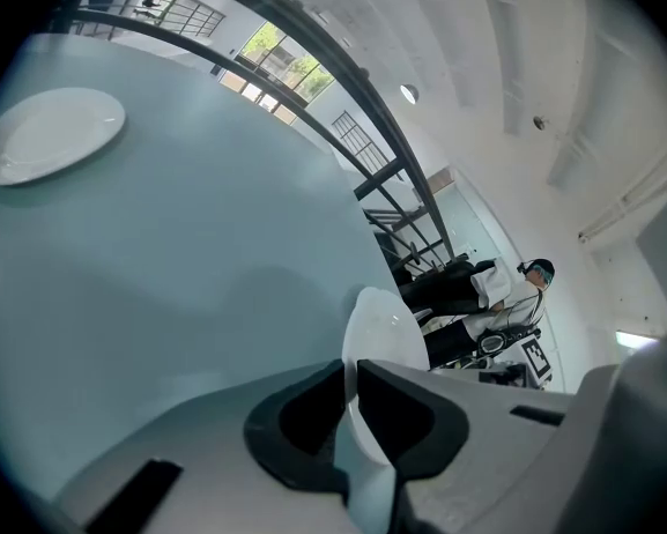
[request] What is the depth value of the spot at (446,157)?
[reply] 3464 millimetres
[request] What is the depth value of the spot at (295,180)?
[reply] 285 millimetres
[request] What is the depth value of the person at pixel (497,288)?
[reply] 764 millimetres
